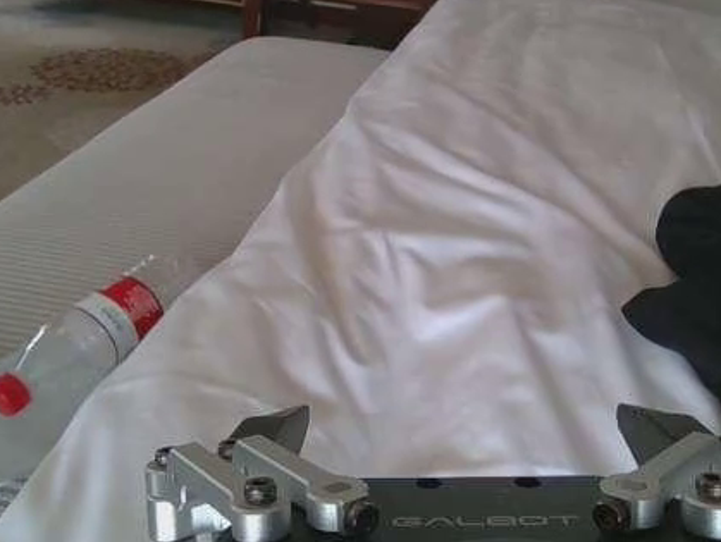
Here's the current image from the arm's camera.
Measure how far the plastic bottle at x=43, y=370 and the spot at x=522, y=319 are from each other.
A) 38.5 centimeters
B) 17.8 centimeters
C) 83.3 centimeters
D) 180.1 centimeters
A
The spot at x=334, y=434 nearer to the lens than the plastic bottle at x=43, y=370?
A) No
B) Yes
B
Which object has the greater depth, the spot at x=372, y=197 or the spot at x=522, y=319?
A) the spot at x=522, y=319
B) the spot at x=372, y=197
B
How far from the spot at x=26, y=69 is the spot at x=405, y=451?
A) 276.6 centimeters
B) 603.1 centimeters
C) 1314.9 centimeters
A
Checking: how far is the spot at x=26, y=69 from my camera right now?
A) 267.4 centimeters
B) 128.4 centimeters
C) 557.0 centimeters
A
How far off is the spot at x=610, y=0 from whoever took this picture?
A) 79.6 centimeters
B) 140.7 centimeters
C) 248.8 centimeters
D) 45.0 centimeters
B
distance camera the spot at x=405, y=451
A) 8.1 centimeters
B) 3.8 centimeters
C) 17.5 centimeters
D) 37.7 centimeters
D
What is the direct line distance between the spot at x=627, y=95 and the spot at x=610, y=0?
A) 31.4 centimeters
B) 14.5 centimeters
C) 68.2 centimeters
C
